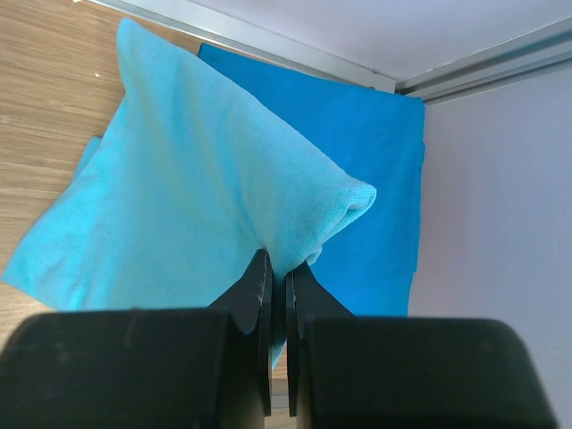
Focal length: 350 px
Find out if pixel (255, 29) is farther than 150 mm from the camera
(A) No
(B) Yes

(B) Yes

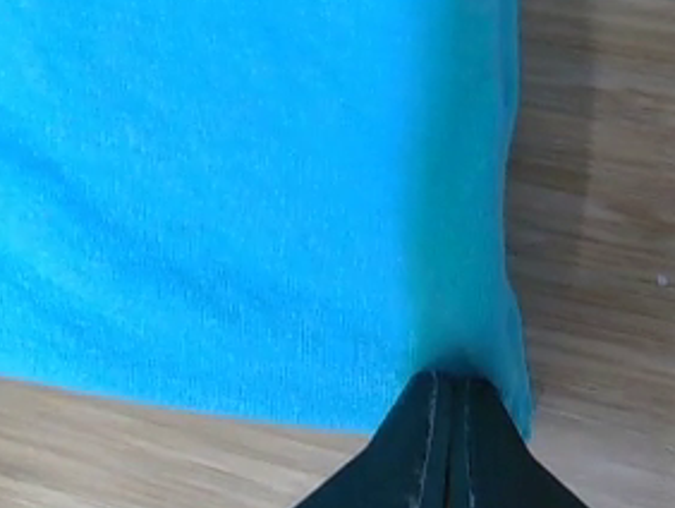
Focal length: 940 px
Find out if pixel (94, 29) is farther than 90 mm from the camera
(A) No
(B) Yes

(B) Yes

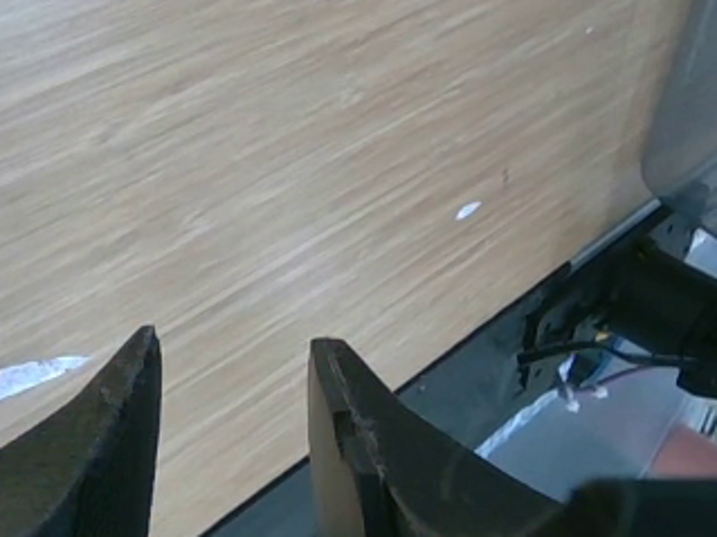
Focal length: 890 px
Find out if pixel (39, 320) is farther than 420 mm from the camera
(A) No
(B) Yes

(A) No

